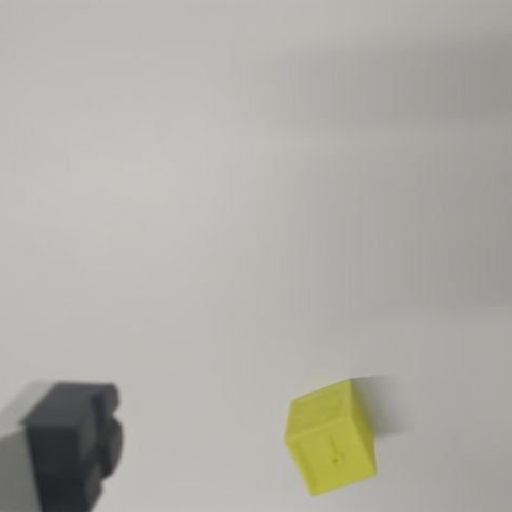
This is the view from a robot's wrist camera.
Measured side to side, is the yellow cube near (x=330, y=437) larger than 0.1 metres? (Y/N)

N

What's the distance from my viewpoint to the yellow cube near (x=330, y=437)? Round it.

About 40 centimetres

